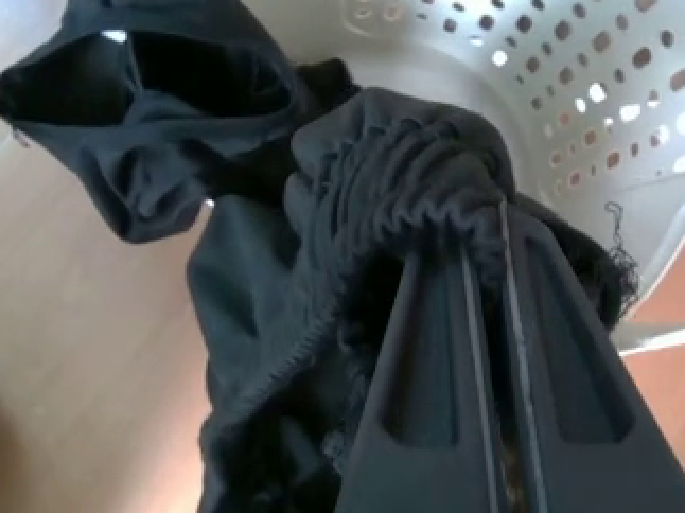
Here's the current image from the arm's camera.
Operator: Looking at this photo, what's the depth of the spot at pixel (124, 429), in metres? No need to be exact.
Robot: 0.69m
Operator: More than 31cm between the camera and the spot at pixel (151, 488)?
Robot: yes
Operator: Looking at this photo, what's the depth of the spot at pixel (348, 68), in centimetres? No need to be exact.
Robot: 75cm
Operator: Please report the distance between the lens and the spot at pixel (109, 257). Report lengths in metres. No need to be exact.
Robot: 0.72m
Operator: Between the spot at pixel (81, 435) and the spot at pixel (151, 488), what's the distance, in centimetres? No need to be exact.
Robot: 8cm
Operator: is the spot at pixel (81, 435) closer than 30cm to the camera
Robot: no
